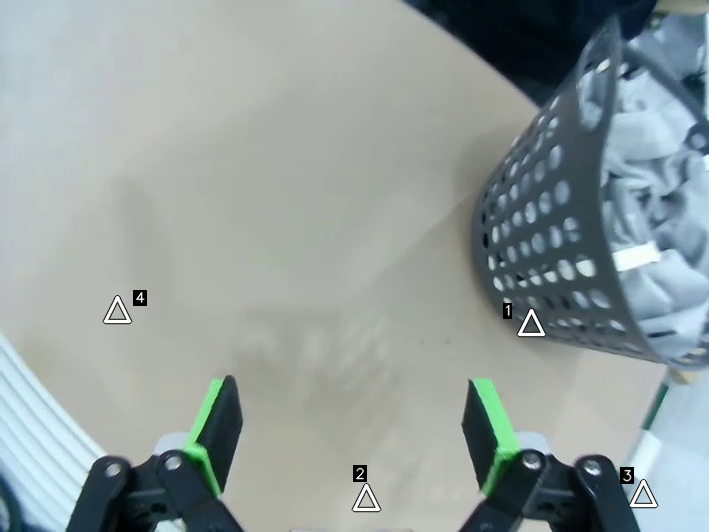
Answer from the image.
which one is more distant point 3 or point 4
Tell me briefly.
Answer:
Of point 3 and point 4, the more distant from the viewpoint is point 3.
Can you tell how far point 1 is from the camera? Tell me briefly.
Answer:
The camera is separated from point 1 by 0.328 meters.
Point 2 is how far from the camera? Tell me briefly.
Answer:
The distance between the lens and point 2 is 0.337 meters.
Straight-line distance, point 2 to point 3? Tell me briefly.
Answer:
Measured in 3D, the distance from point 2 to point 3 is 1.528 meters.
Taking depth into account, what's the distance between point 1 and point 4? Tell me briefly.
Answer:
In the real scene, point 1 and point 4 are separated by 0.367 meters, point to point.
